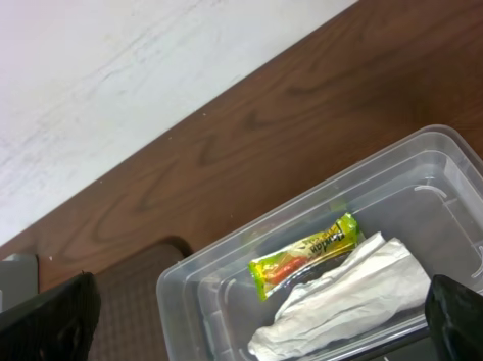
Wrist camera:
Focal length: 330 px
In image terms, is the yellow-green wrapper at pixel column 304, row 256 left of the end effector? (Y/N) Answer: N
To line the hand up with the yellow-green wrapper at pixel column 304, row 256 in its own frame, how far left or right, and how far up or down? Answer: right 1.9 inches and down 5.9 inches
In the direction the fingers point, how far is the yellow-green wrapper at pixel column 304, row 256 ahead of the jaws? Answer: approx. 8.7 inches
